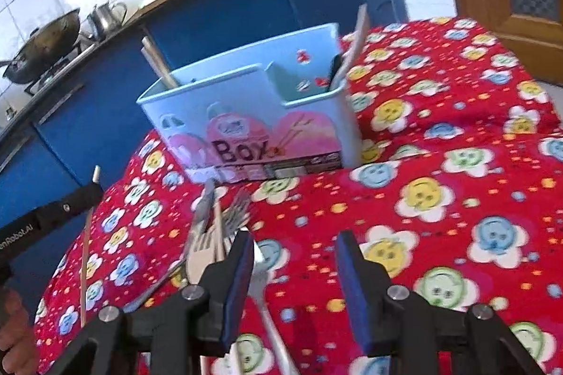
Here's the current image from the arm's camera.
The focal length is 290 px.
nearest pick (the red smiley cloth, the pale blue utensil box) = The red smiley cloth.
breadth of the pale blue utensil box = 5.0 inches.
